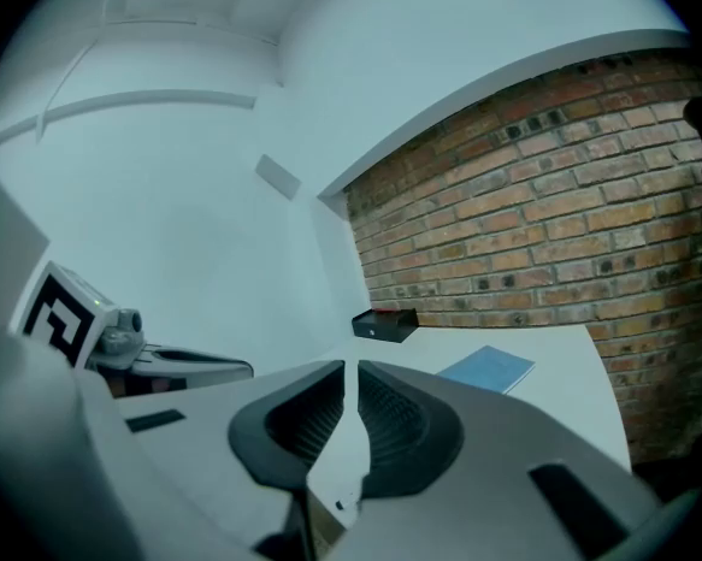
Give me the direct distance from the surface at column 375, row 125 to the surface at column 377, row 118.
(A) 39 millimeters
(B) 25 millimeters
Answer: B
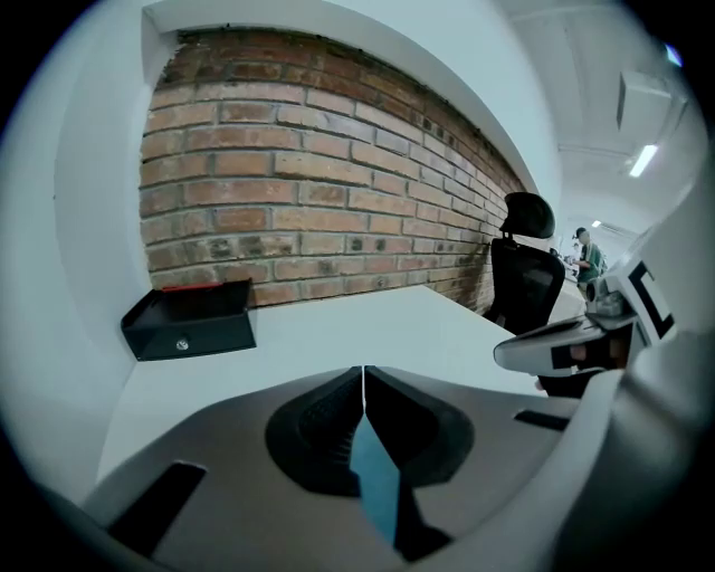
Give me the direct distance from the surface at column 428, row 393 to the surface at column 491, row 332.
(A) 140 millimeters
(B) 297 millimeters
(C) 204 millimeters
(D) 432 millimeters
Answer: D
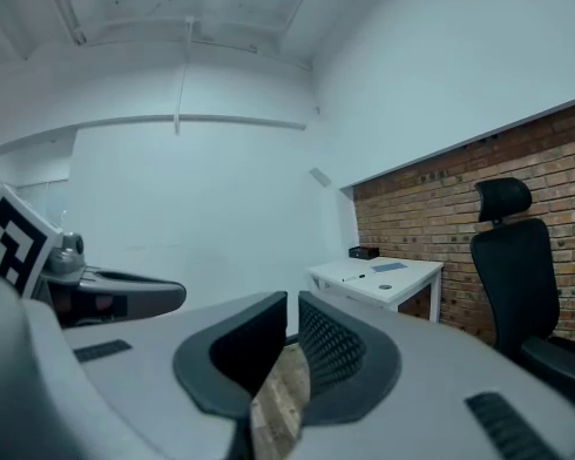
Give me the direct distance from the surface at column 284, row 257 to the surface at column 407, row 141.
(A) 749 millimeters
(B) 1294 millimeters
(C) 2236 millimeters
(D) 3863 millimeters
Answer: B
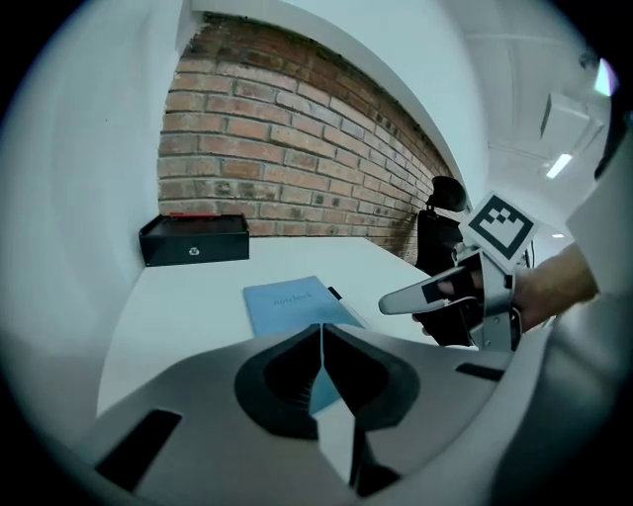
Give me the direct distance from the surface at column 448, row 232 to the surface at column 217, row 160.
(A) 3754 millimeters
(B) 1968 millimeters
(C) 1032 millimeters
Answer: C
